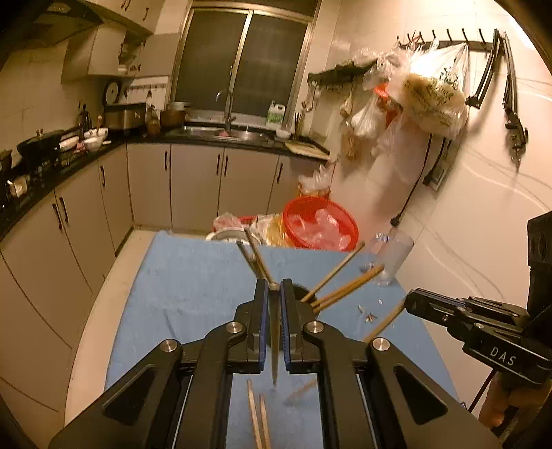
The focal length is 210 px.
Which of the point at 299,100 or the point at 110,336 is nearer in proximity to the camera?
the point at 110,336

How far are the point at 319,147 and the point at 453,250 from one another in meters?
1.294

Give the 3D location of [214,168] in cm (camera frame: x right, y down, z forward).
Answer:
(-40.6, -42.0, 135.2)

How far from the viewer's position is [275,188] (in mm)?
1502

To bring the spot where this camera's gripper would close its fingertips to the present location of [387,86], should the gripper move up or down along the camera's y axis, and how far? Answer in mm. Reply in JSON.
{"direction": "up", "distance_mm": 478}

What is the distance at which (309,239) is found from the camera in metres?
0.795

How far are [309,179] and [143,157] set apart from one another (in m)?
1.144

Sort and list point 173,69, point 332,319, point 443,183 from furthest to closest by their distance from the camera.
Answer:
1. point 173,69
2. point 443,183
3. point 332,319

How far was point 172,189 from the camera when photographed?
4.570 feet

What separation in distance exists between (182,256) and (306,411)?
419 mm

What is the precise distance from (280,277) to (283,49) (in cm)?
196.0

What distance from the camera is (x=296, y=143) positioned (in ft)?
5.049

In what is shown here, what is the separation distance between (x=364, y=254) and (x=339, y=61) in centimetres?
149.8

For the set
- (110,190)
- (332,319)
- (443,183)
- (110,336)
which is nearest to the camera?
(332,319)

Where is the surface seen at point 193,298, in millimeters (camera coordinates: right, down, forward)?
(-162, 136, 384)

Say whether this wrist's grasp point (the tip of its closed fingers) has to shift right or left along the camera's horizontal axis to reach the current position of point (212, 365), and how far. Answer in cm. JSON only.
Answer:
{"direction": "left", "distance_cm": 2.1}

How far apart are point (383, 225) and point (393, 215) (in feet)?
0.226

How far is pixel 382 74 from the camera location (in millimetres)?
584

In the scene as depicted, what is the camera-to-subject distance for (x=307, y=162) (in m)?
1.407

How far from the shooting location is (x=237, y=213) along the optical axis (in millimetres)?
1588

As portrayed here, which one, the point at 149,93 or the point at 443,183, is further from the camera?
the point at 149,93

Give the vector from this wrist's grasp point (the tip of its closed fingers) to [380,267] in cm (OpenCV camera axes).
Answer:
(14.7, 1.6, 13.6)

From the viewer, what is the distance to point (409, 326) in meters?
0.423

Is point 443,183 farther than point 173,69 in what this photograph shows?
No

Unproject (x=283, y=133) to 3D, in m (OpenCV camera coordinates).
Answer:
(0.072, -0.786, 1.609)

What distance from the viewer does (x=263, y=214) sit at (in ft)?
5.313

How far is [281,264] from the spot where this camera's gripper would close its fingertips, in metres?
0.402
